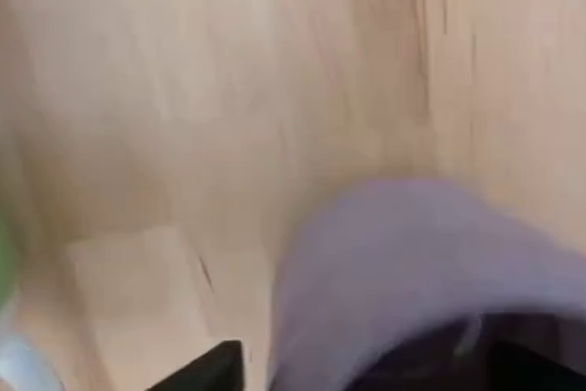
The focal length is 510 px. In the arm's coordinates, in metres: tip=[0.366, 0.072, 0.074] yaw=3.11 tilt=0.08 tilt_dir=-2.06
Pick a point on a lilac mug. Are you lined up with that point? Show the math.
Lilac mug: at (419, 276)
Going straight down, the gripper lands at: (347, 261)
Offset right in the image: about 0.003 m
Offset up in the image: about 0.025 m (measured in the arm's xy plane; from this camera angle, the point appears below the landing spot)
Image right, in the arm's axes = (cos(yaw), sin(yaw)) = (cos(3.11), sin(3.11)) = (-1.000, 0.032)
Image up, in the arm's axes = (-sin(yaw), cos(yaw)) = (-0.032, -1.000)
Move = offset right * image right + offset up * image up = 0.003 * (-1.000, 0.032) + 0.025 * (-0.032, -1.000) = (-0.004, -0.025) m
New position = tip + move = (0.366, 0.072) + (-0.004, -0.025) = (0.362, 0.047) m
Distance to move = sqrt((-0.004)^2 + (-0.025)^2) = 0.025 m
Lined up (within 0.02 m)? 0.025 >= 0.02, so no
